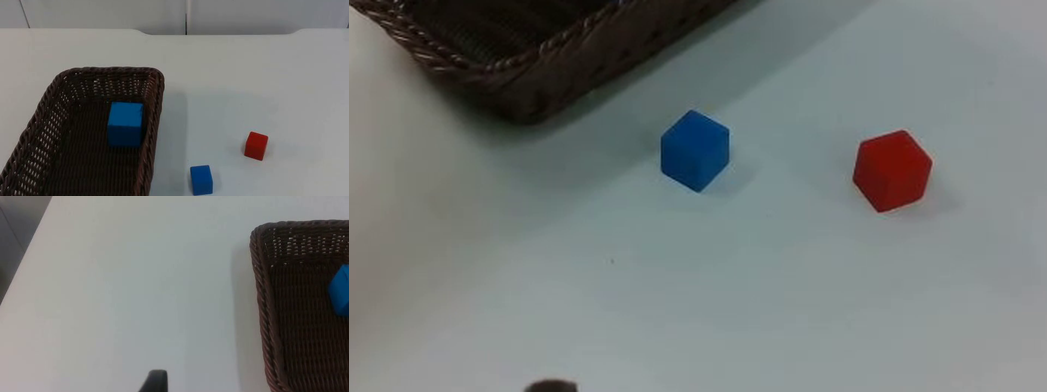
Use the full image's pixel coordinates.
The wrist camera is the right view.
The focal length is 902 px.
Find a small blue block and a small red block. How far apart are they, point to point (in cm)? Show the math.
Small blue block: at (697, 147), depth ≈ 50.1 cm
Small red block: at (894, 168), depth ≈ 48.3 cm
Offset across the image ≈ 10.4 cm
Depth offset = 50.1 − 48.3 = 1.8 cm
Straight-line distance = √(offset across the image² + depth offset²) = √(10.4² + 1.8²) = 10.6 cm
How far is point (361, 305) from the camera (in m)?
0.47
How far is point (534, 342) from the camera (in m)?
0.46
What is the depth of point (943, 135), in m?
0.54
